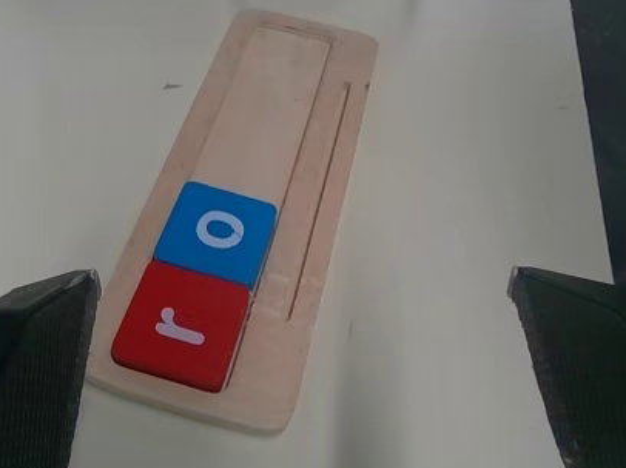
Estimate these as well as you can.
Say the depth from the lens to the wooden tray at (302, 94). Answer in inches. The depth is 8.1 in.
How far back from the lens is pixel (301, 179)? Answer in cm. Around 18.2 cm.
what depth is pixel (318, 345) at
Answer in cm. It's about 15.8 cm away.
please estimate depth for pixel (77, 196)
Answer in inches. 6.8 in.
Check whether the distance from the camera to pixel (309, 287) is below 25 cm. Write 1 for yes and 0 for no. 1
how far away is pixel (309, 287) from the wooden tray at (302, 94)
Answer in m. Somewhere around 0.077 m.
